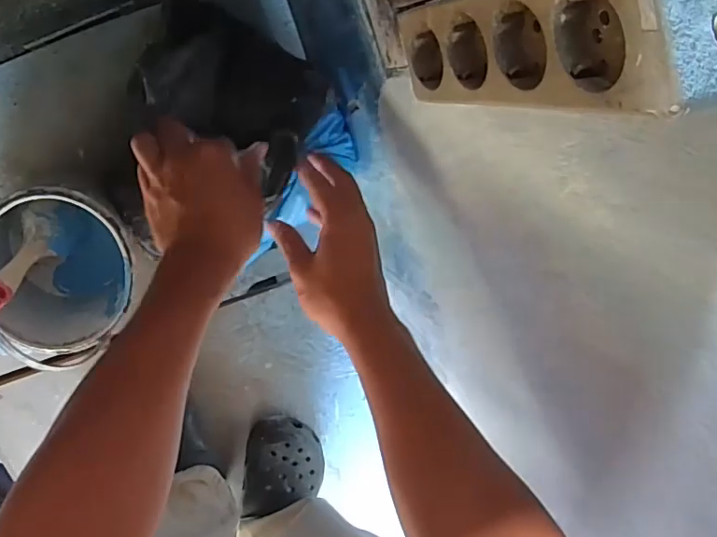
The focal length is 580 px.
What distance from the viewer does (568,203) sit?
30.2 cm

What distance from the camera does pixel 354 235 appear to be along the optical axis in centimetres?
46.1

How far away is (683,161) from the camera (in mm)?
206

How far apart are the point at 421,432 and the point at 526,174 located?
182 mm

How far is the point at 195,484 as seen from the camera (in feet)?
2.063

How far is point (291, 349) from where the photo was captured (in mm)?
734

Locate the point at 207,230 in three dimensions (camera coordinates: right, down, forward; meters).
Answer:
(-0.104, -0.026, 0.385)

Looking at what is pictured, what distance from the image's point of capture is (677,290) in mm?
236

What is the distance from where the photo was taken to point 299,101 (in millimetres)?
535

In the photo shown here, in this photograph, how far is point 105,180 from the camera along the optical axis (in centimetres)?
60.2

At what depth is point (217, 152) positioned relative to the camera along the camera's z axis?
420 mm

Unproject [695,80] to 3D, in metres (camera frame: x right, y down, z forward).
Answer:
(0.109, -0.057, 0.151)

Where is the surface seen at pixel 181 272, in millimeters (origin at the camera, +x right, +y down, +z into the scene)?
(-117, 3, 368)
